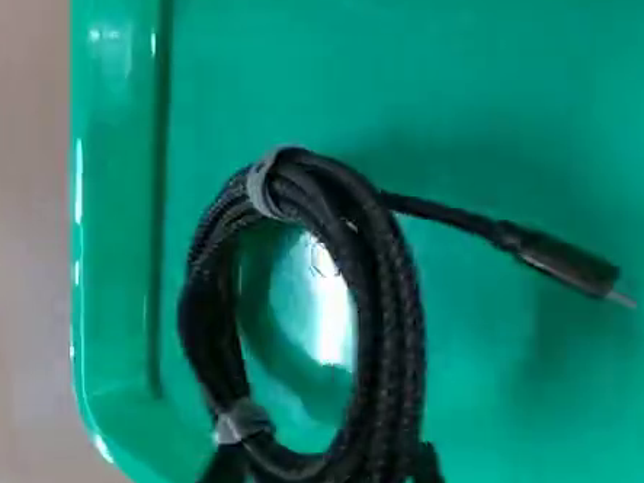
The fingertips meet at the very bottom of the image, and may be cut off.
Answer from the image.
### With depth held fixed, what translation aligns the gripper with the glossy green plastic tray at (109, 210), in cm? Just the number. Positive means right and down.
[-11.0, -6.9]

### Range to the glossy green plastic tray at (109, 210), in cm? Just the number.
26.6

